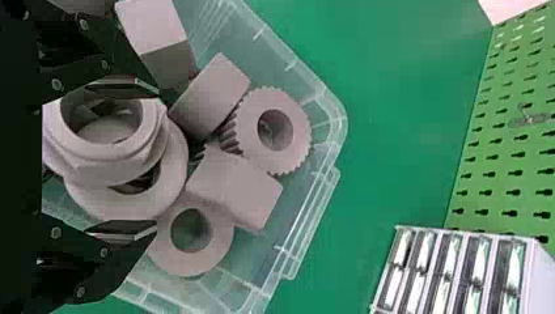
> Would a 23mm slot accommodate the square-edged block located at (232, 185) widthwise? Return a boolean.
false
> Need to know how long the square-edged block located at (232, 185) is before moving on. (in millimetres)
It comes to about 84mm.
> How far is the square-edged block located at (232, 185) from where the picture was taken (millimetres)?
255mm, roughly.
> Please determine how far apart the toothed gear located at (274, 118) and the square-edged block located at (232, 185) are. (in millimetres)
~135mm
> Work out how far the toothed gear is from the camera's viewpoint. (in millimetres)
Close to 361mm.
